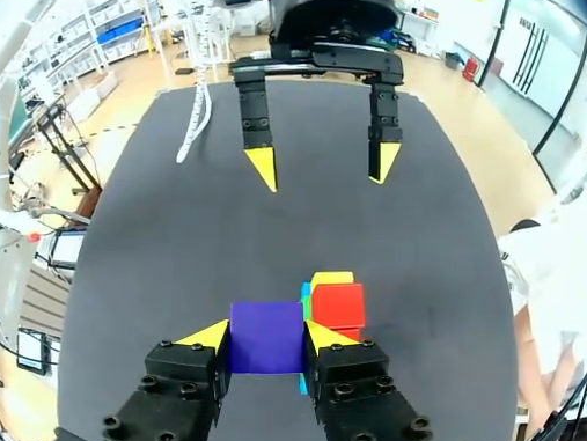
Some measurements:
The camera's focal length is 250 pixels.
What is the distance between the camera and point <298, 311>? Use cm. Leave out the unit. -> 10.3
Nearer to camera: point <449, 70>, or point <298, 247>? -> point <298, 247>
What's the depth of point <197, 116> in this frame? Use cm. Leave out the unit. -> 24.5
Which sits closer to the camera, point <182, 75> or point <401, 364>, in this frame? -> point <401, 364>
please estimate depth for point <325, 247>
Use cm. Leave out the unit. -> 29.4
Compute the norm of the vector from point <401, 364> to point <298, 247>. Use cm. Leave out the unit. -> 18.6
